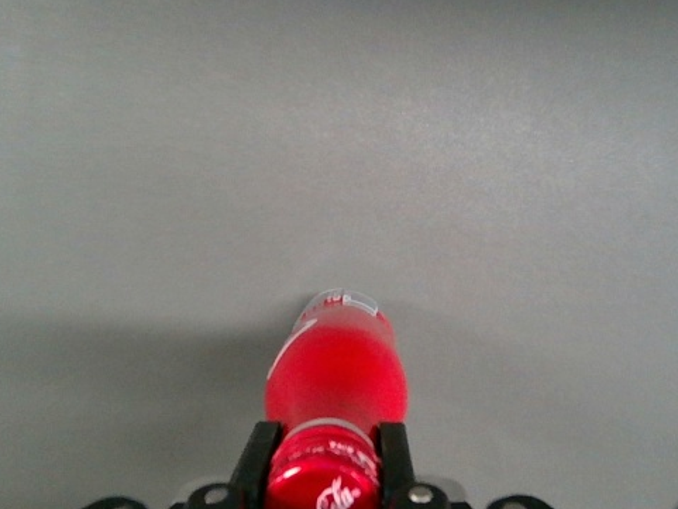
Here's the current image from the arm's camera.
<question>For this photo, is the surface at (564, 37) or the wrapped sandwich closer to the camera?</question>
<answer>I can't see the wrapped sandwich here.</answer>
